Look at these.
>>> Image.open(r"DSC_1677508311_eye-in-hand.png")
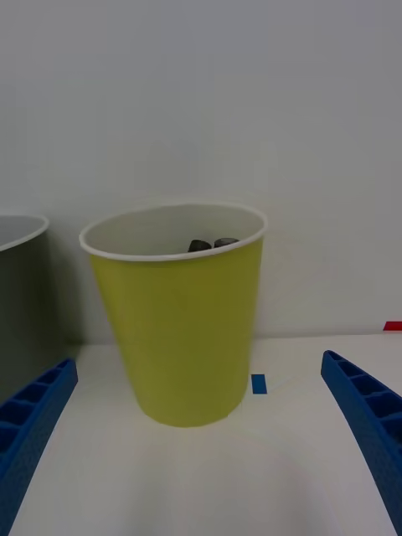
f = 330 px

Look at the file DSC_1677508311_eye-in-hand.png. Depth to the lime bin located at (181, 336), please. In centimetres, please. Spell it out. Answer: thirty-two centimetres
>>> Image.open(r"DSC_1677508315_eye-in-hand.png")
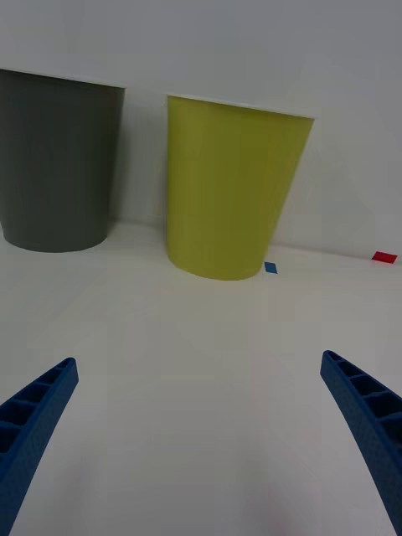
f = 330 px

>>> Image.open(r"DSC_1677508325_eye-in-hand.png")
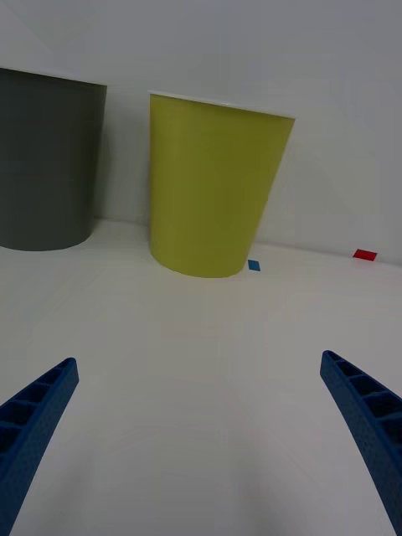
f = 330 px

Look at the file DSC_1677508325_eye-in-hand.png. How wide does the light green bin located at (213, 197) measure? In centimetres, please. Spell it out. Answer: seventeen centimetres
